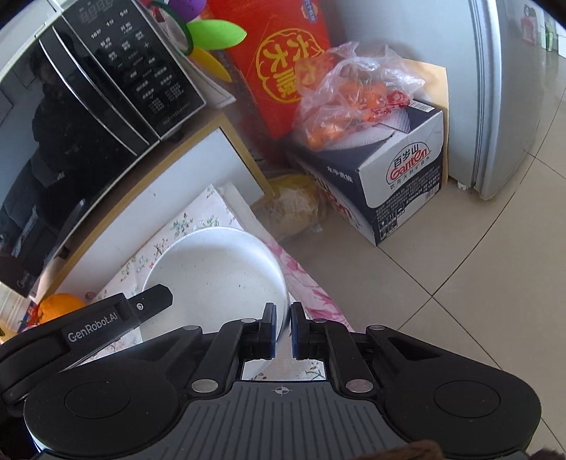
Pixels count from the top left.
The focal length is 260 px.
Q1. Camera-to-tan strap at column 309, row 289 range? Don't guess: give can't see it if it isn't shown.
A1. can't see it

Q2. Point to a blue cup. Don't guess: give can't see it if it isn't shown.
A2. can't see it

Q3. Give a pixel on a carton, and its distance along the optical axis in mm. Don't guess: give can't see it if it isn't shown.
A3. column 389, row 176, 436 mm

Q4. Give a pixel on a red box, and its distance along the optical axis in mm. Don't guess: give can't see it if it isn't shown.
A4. column 283, row 64, 423 mm

